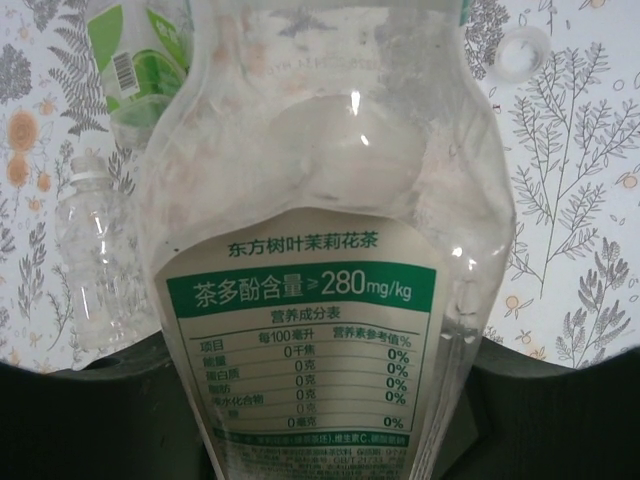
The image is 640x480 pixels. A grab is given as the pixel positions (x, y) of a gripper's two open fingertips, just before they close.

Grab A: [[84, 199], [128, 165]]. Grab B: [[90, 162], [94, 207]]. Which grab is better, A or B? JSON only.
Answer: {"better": "A", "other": "blocked"}

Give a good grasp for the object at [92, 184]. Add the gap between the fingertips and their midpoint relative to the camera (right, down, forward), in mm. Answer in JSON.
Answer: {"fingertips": [[88, 211], [122, 149]], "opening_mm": 68, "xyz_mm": [-192, -54, 353]}

